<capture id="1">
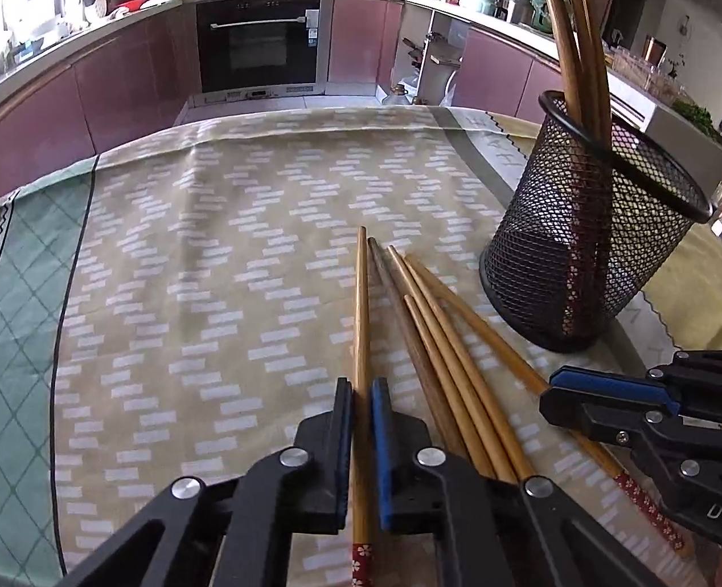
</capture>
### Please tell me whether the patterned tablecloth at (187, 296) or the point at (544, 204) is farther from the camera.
patterned tablecloth at (187, 296)

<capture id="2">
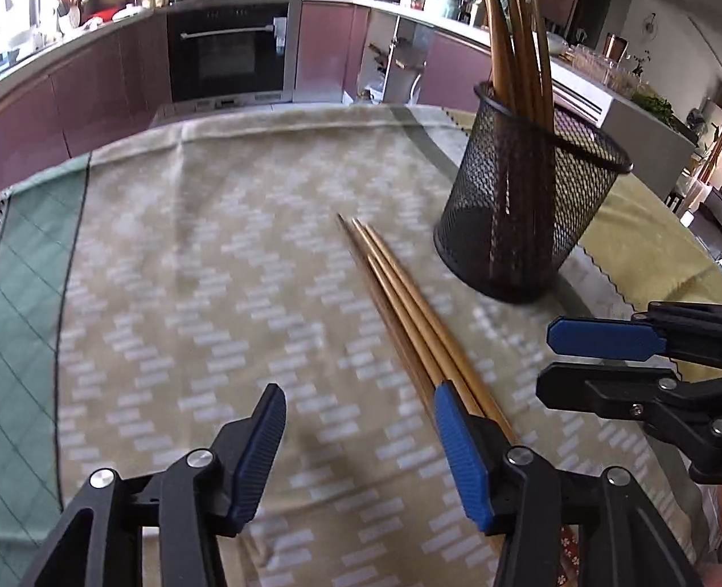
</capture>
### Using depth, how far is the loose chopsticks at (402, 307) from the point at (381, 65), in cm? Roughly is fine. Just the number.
189

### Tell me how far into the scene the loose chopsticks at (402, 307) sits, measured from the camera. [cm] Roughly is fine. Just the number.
17

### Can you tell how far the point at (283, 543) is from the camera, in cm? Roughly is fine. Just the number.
10

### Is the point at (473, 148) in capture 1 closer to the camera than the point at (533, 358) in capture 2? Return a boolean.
False

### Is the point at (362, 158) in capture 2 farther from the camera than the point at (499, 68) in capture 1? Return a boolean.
False

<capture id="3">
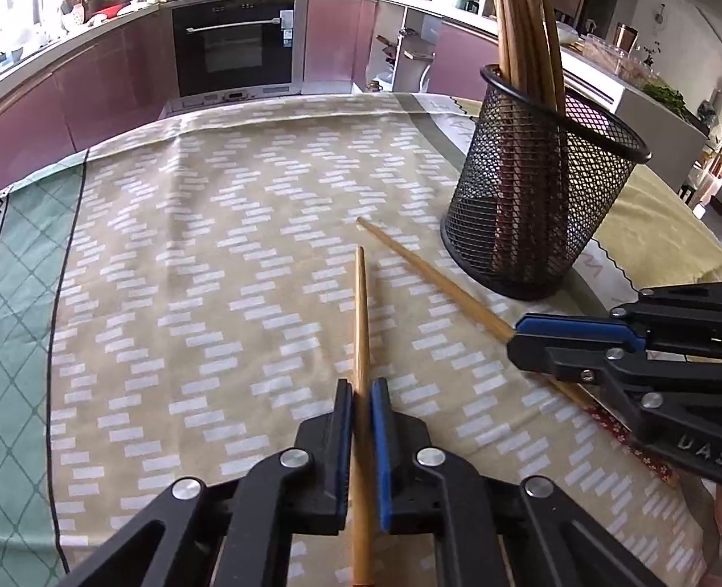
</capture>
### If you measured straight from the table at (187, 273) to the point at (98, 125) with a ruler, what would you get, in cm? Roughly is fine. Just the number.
123

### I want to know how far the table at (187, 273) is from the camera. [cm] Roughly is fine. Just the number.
16

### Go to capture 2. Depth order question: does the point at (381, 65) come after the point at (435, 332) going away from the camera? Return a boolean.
True

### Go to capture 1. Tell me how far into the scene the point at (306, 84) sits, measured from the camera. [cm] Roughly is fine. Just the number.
200

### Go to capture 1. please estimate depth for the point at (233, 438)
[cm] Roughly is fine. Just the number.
11

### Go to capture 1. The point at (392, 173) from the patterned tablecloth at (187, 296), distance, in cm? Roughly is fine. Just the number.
15

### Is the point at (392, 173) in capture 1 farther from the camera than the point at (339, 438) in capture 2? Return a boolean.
True

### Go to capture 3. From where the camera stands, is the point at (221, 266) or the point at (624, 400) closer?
point at (624, 400)

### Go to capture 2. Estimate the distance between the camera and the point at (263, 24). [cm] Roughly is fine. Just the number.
161

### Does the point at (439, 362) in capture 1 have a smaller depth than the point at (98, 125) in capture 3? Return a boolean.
True

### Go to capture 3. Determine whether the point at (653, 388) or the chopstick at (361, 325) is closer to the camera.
point at (653, 388)

